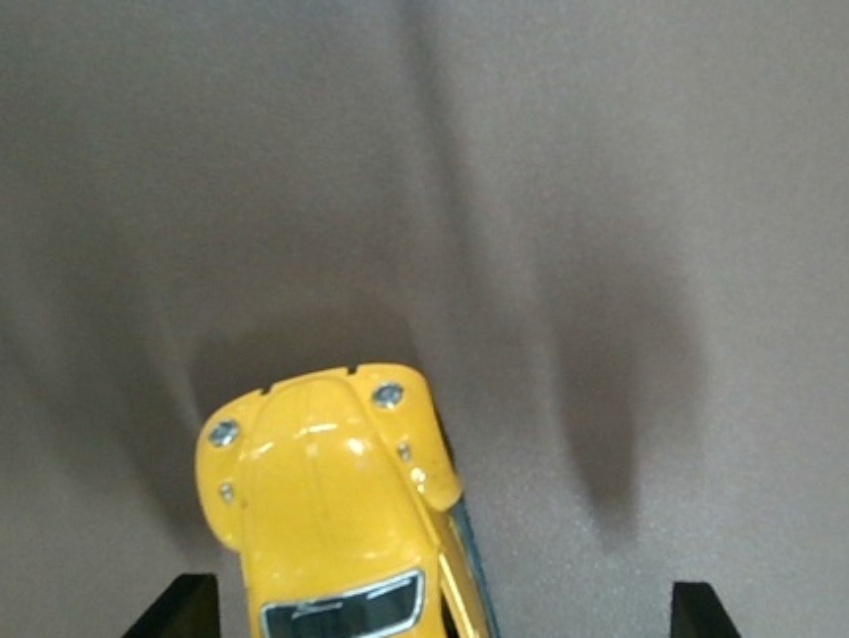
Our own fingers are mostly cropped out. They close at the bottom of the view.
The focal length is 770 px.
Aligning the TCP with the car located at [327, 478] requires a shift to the left.
